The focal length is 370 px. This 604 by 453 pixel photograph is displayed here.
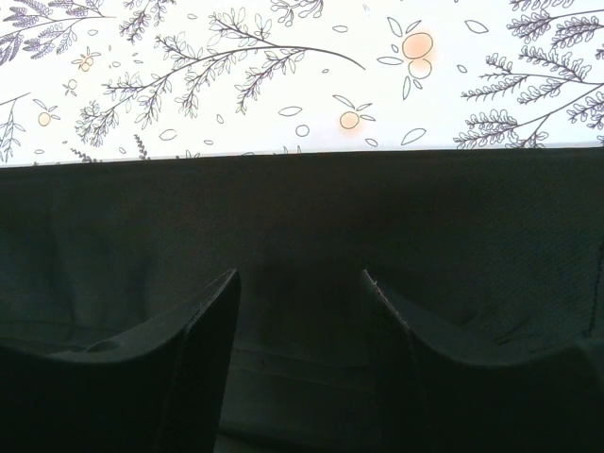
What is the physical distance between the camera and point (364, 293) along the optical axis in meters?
0.14

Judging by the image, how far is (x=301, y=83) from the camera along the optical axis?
0.568 feet

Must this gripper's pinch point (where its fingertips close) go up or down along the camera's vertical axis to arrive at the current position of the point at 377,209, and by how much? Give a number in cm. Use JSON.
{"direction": "up", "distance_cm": 2.8}

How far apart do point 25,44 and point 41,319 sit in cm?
15.9

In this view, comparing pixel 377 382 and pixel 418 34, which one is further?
pixel 418 34

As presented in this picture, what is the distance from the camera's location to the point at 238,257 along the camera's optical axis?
17.8 centimetres

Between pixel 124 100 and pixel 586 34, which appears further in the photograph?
pixel 124 100

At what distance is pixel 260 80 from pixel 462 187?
0.346 feet

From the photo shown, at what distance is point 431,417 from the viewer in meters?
0.07

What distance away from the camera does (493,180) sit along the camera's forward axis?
0.15 metres

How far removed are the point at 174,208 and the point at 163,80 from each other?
6.8 cm

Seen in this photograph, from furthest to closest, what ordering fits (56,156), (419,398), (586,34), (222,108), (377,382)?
1. (56,156)
2. (222,108)
3. (586,34)
4. (377,382)
5. (419,398)

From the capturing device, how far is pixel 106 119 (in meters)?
0.20

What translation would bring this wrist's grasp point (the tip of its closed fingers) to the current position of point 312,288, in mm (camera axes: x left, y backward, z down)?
(-6, -21, 7)

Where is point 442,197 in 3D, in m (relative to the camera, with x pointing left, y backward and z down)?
(-0.058, -0.154, -0.014)

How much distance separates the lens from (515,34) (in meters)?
0.15

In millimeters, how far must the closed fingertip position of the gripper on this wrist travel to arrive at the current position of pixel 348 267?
28

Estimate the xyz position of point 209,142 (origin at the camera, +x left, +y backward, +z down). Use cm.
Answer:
(4.7, -18.7, -4.4)

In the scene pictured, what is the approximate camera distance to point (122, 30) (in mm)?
196

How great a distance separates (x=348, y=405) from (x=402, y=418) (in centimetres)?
9.0

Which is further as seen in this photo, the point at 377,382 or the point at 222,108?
the point at 222,108

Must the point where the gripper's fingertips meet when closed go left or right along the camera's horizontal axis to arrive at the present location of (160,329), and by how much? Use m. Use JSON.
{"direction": "left", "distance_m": 0.032}

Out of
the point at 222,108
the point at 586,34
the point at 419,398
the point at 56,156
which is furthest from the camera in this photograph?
the point at 56,156

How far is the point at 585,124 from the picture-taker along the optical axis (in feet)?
0.48

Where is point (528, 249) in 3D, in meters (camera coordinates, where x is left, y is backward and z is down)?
(-0.090, -0.146, 0.008)

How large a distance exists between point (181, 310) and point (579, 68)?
6.78 inches

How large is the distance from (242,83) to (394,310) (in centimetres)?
13.5
